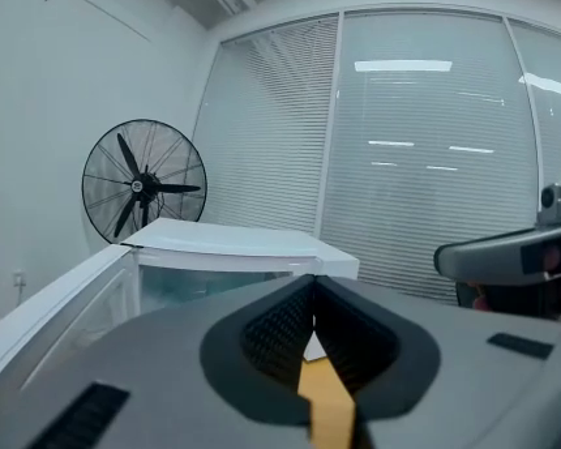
From the viewpoint of this photo, point x=372, y=18 is 69.2 cm away.
From the lens, point x=230, y=244 is about 39.2 cm away.
The distance of point x=230, y=257 from point x=137, y=154 is about 104.2 cm.
Of the two, point x=189, y=162 and point x=230, y=257, the farther is point x=189, y=162.
